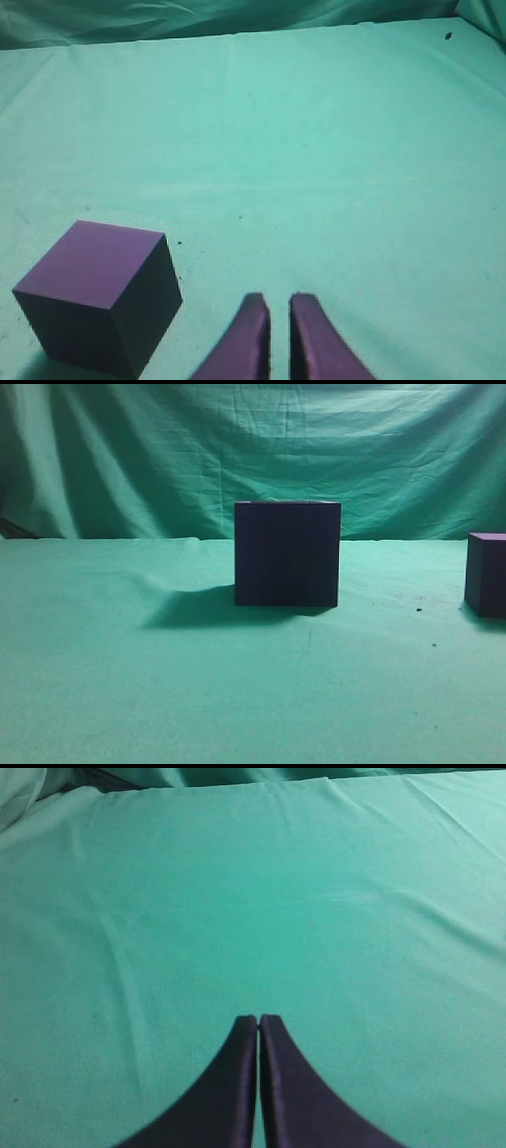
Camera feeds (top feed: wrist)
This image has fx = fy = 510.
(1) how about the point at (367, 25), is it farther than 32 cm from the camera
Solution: yes
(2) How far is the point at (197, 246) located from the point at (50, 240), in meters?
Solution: They're about 0.106 m apart.
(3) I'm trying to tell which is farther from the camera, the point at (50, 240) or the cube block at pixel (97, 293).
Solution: the point at (50, 240)
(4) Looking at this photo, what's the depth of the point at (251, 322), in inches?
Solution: Maybe 3.9 in.
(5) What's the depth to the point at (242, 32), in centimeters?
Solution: Close to 67.9 cm.
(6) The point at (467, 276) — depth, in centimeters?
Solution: Roughly 30.1 cm from the viewpoint.
